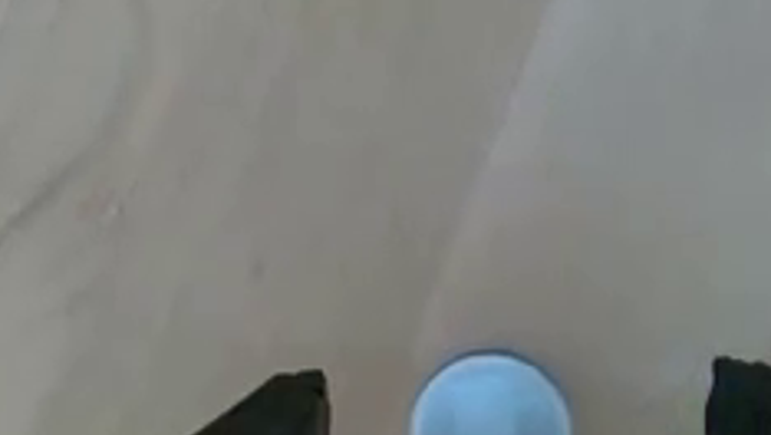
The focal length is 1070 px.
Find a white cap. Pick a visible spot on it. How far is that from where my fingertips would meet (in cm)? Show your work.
Where the fingertips would meet: at (510, 392), depth ~ 11.0 cm
White cap: at (492, 420), depth ~ 13.6 cm
Forward = object depth - fingertip depth = 13.6 - 11.0 = 2.6 cm
Right of the fingertips ~ 0.0 cm
Down from the fingertips ~ 0.8 cm
Distance = sqrt(forward**2 + right**2 + down**2) = sqrt(2.6**2 + 0.0**2 + 0.8**2) = 2.7 cm
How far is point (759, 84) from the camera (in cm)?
14.2
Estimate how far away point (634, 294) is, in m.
0.140
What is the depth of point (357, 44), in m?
0.147
